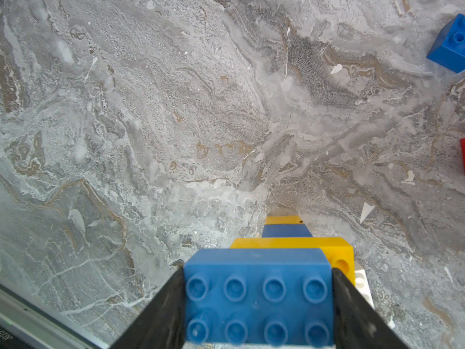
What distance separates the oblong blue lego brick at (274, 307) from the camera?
approx. 8.2 centimetres
